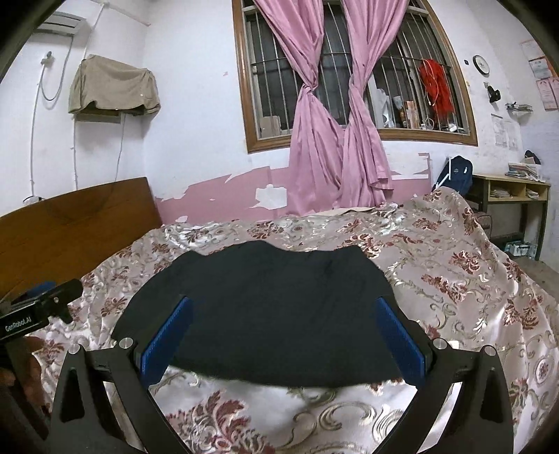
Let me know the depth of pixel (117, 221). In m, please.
roughly 1.078 metres

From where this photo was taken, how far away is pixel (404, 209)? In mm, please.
roughly 1092 millimetres

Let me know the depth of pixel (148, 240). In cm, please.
roughly 119.7 centimetres

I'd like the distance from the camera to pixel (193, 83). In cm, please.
roughly 119.8 centimetres

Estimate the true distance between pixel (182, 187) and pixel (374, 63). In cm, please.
roughly 161.5 centimetres

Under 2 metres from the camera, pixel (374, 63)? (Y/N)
Y

